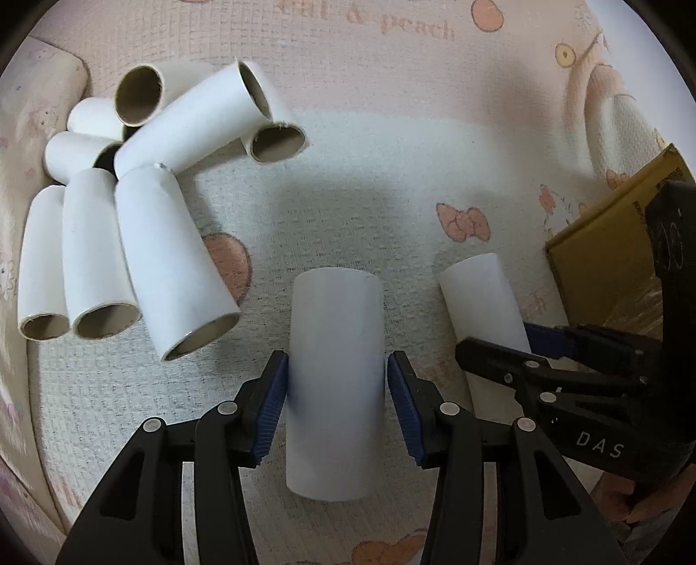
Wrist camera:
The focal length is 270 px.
* **lens-to-spot at (x=391, y=247) distance:** 7in
* **lens-to-spot at (x=361, y=356) distance:** 4in
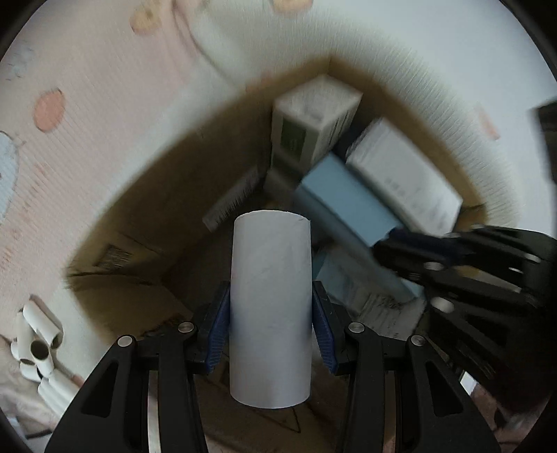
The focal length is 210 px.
* **lens-to-spot at (x=281, y=282) distance:** 4in
* **lens-to-spot at (x=223, y=271) distance:** 10in
